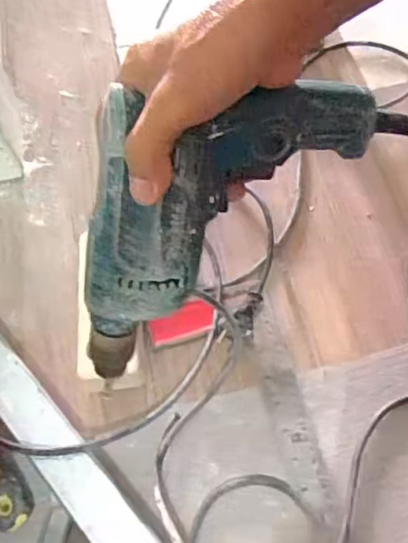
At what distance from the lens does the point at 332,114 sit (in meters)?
0.348

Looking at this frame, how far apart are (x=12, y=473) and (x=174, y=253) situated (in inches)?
11.19

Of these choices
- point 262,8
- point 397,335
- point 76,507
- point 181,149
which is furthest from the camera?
point 397,335

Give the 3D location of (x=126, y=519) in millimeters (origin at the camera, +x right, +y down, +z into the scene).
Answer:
(-59, 194, 485)

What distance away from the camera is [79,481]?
1.633 feet

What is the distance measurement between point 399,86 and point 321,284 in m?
0.302

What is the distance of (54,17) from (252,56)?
25.11 inches

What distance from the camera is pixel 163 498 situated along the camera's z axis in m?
0.497

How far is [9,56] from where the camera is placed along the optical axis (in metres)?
0.780

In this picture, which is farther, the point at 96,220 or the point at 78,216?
the point at 78,216

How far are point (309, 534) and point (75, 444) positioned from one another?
206mm

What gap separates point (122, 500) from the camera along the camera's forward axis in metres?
0.492

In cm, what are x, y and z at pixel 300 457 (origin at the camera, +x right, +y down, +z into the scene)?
(8.5, 16.2, 52.1)

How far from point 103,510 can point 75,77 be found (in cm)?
52.7

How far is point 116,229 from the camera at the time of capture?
1.155 ft

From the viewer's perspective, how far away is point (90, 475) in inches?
19.69

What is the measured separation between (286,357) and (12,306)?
0.283 m

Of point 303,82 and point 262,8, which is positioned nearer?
point 262,8

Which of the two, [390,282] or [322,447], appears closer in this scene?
[322,447]

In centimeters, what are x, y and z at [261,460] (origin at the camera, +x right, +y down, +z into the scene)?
(5.1, 16.4, 52.2)

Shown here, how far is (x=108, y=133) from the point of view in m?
0.321

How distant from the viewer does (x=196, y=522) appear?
50.1 cm

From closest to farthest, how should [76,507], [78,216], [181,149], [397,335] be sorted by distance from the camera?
[181,149], [76,507], [397,335], [78,216]
